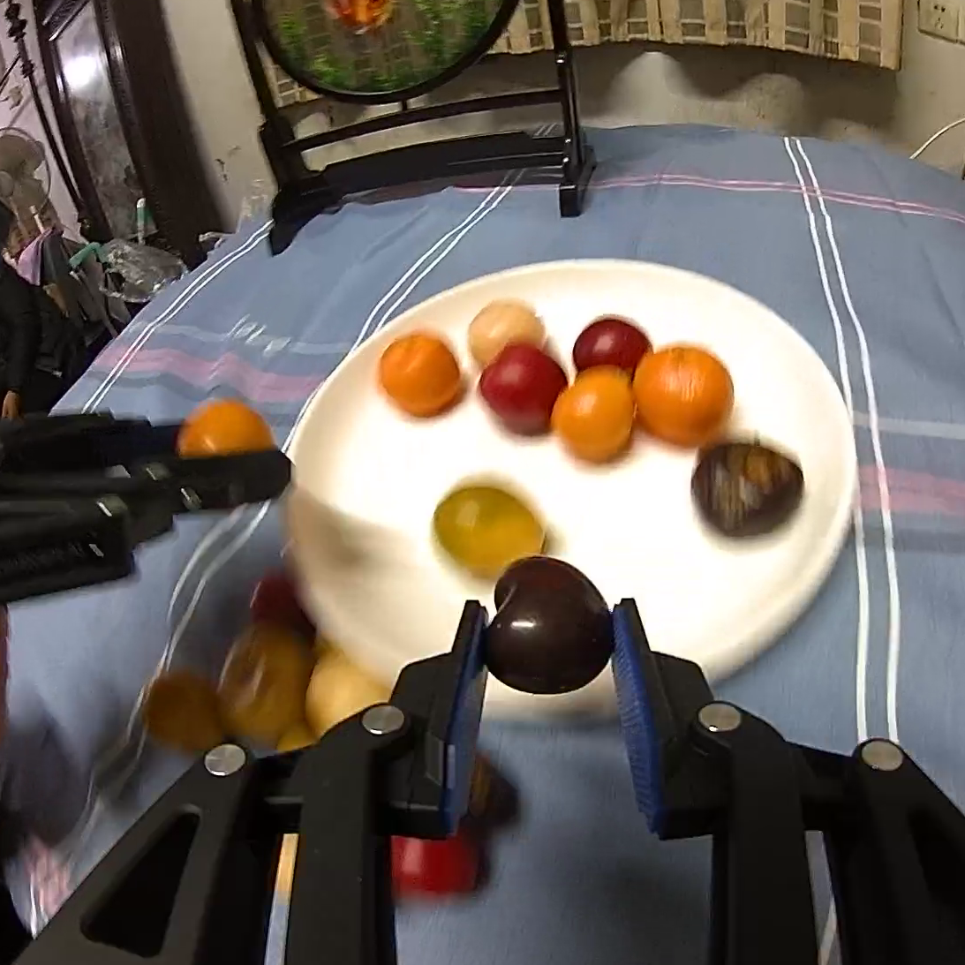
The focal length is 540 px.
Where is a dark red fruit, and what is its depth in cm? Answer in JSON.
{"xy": [523, 381], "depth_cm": 24.0}
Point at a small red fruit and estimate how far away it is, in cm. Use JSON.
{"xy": [430, 868], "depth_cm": 12.7}
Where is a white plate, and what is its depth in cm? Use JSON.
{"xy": [376, 470], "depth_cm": 25.9}
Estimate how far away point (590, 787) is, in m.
0.158
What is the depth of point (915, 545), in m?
0.189
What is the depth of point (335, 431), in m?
0.262
